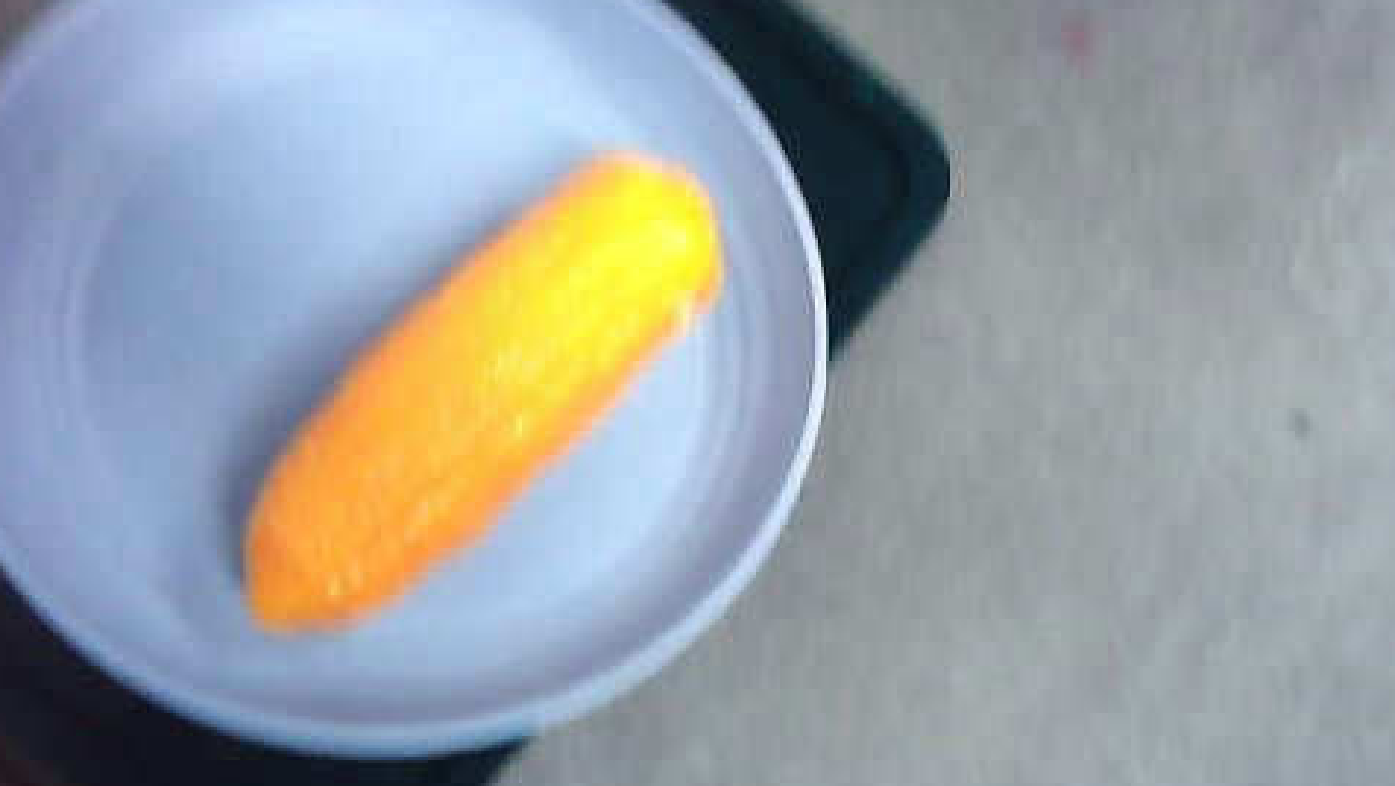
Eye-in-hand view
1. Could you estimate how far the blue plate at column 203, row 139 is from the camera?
0.338 m
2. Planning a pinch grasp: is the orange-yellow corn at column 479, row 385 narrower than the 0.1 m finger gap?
yes
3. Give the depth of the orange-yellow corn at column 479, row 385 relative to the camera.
0.306 m
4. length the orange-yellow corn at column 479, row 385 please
0.147 m
